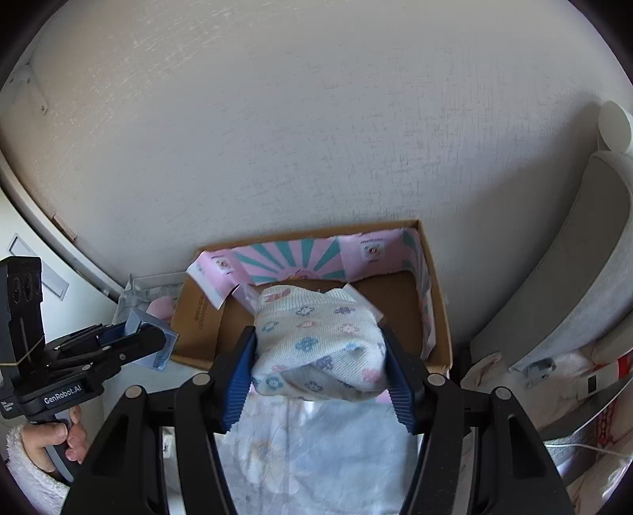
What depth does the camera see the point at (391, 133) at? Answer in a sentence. The point at (391, 133) lies at roughly 195 millimetres from the camera.
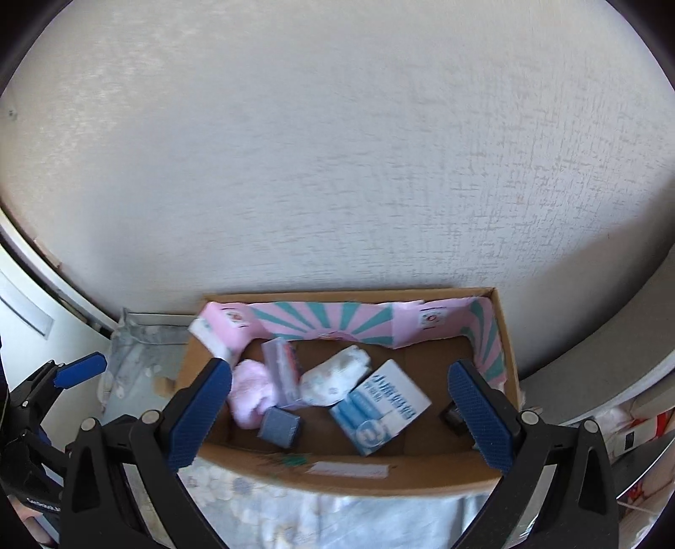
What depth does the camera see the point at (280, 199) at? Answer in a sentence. The point at (280, 199) lies at roughly 167 millimetres from the camera.
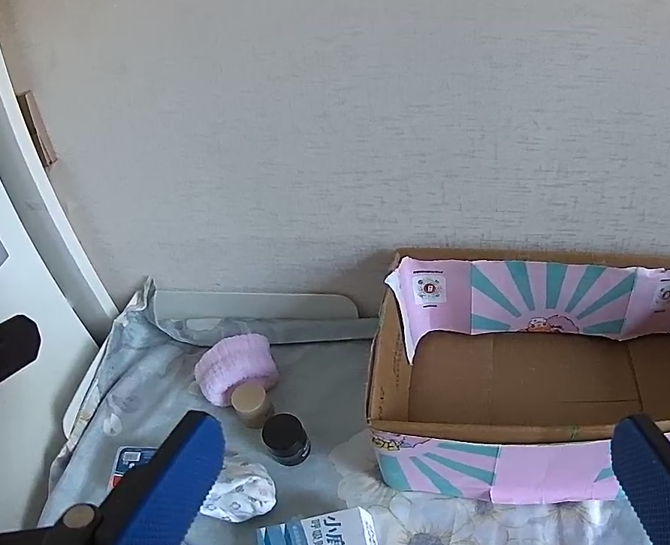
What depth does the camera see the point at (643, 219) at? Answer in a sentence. The point at (643, 219) lies at roughly 315 millimetres from the camera.
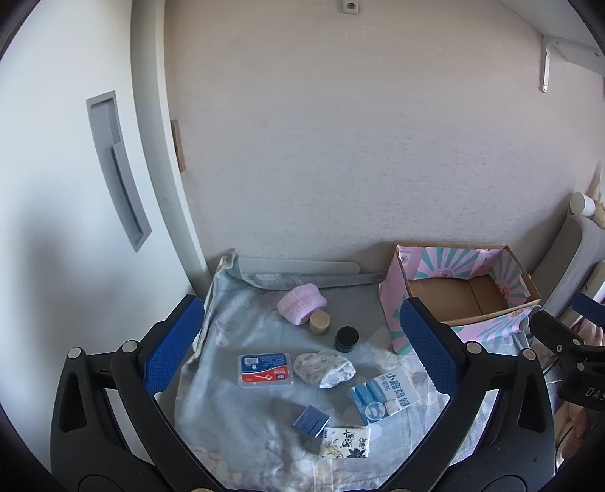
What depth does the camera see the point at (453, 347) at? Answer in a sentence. The point at (453, 347) lies at roughly 64 millimetres from the camera.
